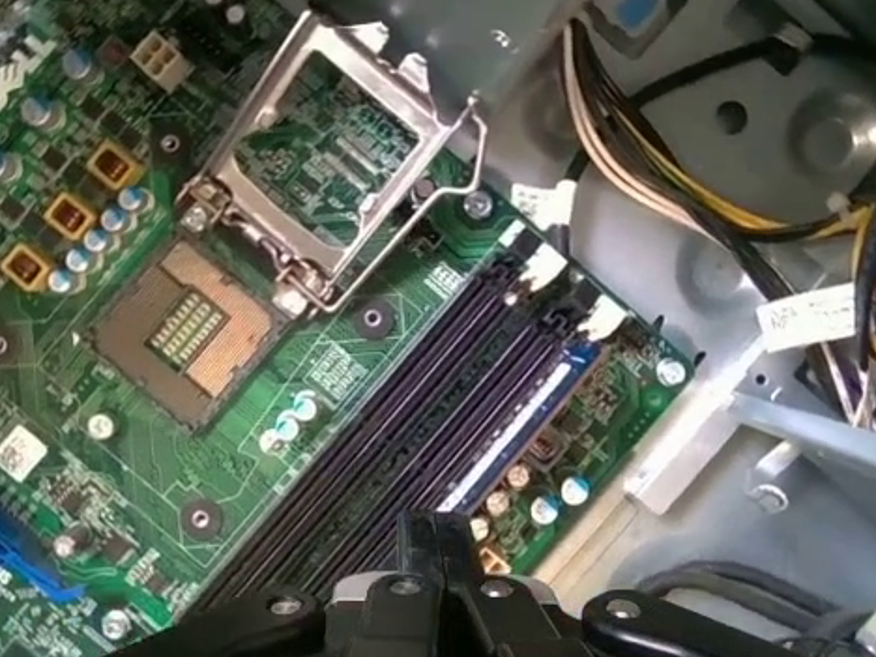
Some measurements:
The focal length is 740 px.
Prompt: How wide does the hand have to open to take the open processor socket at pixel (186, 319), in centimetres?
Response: I'd estimate 4.0 centimetres.

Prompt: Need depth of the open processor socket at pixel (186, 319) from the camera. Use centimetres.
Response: Around 20.8 centimetres.

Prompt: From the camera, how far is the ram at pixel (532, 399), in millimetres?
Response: That's 192 millimetres.

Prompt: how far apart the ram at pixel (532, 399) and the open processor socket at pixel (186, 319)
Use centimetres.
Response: Straight line: 9.8 centimetres.

